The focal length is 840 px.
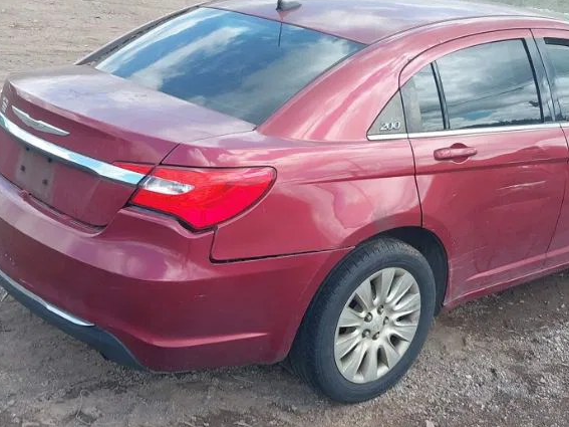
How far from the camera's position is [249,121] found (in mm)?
3280

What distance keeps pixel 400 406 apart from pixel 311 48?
1615 mm

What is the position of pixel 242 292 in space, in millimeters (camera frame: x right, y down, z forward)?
(-152, 289, 3098)

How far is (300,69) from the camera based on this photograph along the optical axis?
139 inches

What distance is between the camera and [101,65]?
4.05m

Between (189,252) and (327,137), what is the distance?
2.35 ft

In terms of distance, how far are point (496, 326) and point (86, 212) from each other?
239 cm

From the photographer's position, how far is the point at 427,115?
11.8 feet

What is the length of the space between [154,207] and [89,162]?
0.33 metres

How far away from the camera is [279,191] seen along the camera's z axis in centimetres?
308

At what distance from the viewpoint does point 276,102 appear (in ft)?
11.0

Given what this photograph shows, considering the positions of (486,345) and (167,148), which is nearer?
(167,148)

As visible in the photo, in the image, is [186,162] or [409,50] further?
[409,50]

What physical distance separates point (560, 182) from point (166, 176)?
6.94 ft

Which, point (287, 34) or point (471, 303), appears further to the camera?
point (471, 303)

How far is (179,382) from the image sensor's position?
3.74m

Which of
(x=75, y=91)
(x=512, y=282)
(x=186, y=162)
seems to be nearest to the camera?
(x=186, y=162)

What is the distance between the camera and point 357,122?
11.0 feet

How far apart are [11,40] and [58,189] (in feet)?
31.5

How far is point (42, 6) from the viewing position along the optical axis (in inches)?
630

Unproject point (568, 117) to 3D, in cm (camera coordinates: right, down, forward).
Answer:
(145, -49, 419)

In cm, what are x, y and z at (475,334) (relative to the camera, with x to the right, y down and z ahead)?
(101, 64, 440)

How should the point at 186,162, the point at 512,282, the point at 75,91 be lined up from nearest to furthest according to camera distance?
the point at 186,162
the point at 75,91
the point at 512,282
